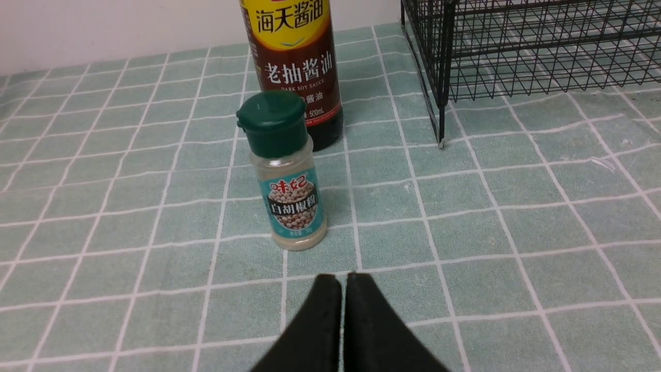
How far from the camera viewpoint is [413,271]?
284 mm

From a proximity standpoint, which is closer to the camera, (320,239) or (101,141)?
(320,239)

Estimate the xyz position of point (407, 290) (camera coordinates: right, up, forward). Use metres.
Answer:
(0.044, -0.058, 0.275)

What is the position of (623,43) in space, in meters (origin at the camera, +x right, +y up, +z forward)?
(0.287, 0.146, 0.461)

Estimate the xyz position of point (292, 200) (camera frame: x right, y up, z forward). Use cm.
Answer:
(-2.4, -0.5, 27.6)

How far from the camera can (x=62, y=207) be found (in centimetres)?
36.5

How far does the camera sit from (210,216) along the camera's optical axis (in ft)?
1.11

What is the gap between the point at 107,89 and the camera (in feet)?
1.65

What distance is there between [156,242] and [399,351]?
28.1cm

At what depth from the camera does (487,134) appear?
376mm

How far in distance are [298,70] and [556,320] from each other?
228mm

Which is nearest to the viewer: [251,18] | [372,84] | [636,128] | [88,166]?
[251,18]

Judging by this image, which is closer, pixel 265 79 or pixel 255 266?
pixel 255 266

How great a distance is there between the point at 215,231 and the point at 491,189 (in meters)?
0.20

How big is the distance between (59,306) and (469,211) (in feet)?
0.89

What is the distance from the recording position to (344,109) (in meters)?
0.42

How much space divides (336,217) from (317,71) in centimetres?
10.8

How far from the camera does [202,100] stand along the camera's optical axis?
46.5 cm

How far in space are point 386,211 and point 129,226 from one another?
0.19 m

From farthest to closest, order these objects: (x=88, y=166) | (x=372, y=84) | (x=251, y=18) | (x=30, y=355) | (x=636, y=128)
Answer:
1. (x=372, y=84)
2. (x=88, y=166)
3. (x=636, y=128)
4. (x=251, y=18)
5. (x=30, y=355)

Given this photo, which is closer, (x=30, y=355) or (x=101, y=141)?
(x=30, y=355)

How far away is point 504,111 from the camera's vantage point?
0.40 m

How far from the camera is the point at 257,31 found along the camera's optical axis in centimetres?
32.0
